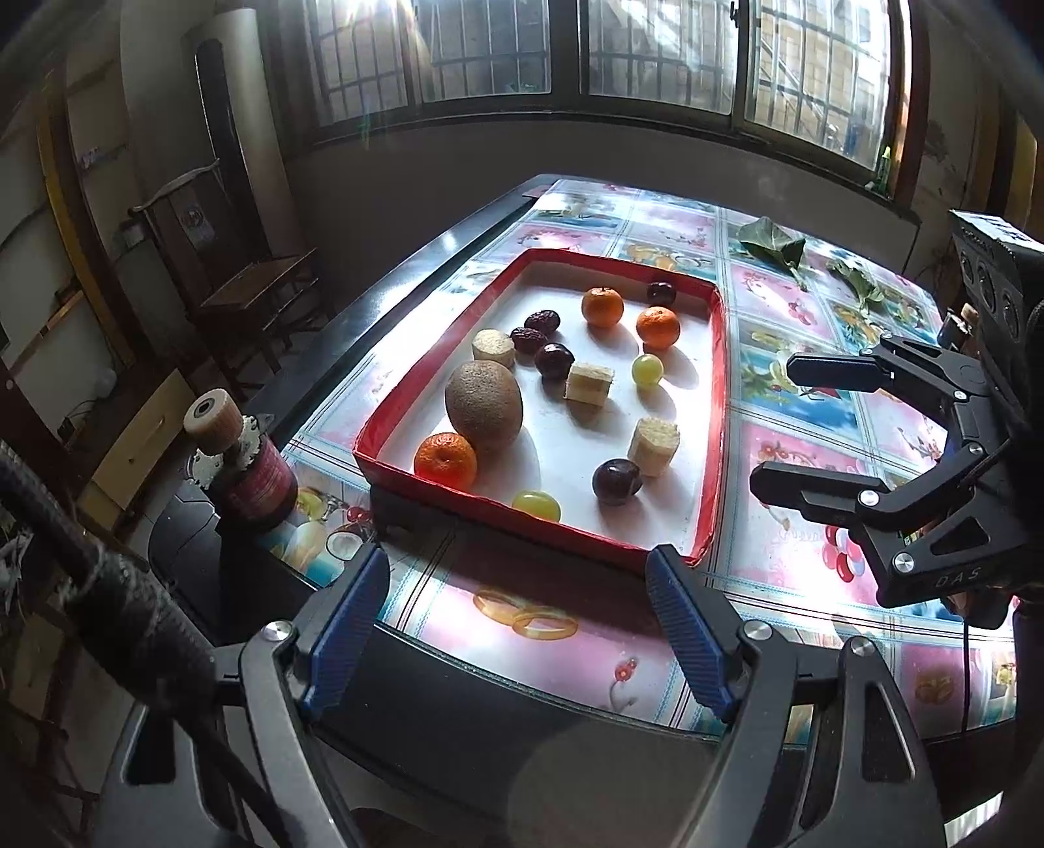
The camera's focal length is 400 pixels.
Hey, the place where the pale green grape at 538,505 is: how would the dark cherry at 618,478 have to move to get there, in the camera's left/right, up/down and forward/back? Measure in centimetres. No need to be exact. 4 left; 1 down; 0 back
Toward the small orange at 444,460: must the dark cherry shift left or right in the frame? left
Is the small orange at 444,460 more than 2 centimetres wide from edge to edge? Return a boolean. true
